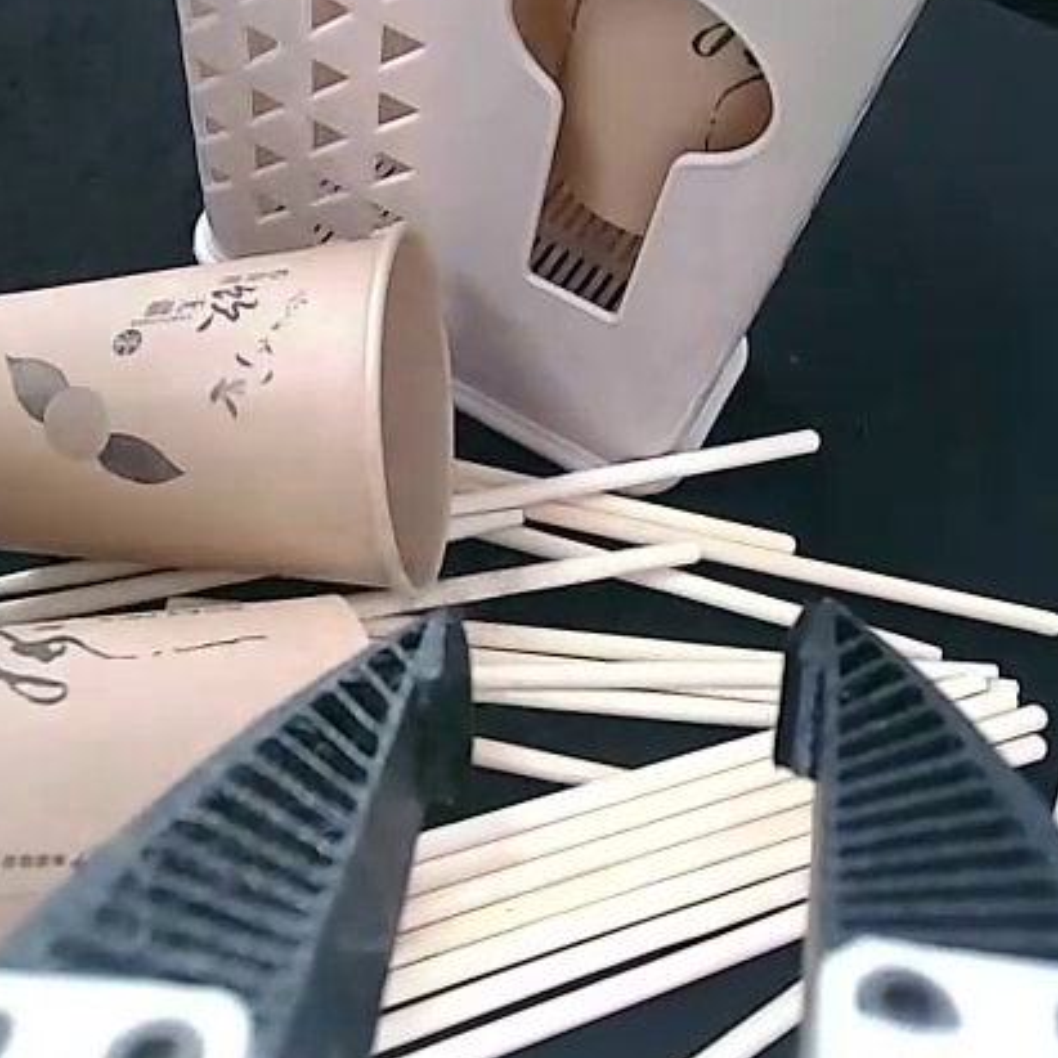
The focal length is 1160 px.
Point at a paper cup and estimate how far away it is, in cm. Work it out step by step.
Location: (245, 413)
Opposite edges: (173, 271), (218, 566)
Apparent size = √((218 - 173)² + (566 - 271)²) = 298 px
Physical size ≈ 5.4 cm
Depth = focal length · physical size / apparent size = 1160 · 5.4 / 298 = 21.0 cm
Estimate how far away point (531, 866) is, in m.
0.225
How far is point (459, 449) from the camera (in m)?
0.273
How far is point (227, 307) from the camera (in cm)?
20.2
